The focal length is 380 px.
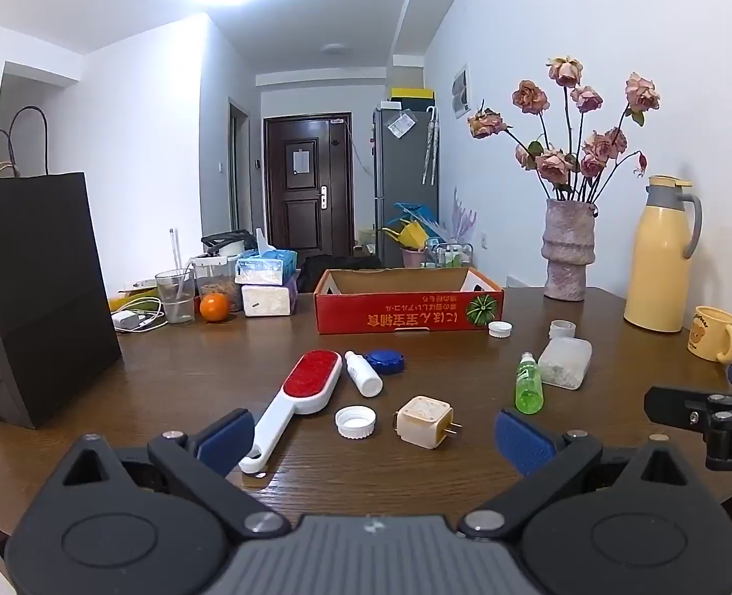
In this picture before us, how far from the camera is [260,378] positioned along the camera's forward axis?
1.632 ft

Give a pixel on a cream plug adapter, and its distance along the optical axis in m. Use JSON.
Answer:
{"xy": [424, 422], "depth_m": 0.336}

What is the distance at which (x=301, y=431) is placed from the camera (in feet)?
1.236

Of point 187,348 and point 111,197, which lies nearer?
point 187,348

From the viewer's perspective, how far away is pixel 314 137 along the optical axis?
15.513 feet

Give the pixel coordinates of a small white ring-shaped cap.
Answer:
(563, 329)

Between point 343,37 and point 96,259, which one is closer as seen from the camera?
point 96,259

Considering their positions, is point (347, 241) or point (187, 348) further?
point (347, 241)

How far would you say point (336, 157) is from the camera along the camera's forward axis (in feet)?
15.819

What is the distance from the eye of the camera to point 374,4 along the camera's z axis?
255.0 cm

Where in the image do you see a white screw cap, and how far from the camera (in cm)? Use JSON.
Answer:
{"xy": [355, 422], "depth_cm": 37.1}

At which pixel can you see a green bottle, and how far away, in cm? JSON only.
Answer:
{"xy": [528, 390], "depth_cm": 38.4}

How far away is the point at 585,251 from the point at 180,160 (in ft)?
9.559

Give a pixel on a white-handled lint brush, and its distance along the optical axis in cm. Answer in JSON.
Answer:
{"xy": [297, 401], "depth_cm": 39.6}

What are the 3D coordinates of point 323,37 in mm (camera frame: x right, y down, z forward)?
(-459, -2711, 3249)

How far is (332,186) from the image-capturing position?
4.909 meters

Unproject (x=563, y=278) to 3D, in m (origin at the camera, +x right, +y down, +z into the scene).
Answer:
(0.470, -0.051, 0.820)

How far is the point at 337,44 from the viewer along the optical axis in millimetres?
3473

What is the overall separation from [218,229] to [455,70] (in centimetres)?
241.4

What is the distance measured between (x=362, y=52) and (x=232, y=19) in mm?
1655

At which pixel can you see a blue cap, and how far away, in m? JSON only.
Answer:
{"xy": [385, 361], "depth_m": 0.501}

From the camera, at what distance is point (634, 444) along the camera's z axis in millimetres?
302

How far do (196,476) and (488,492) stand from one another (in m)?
0.279
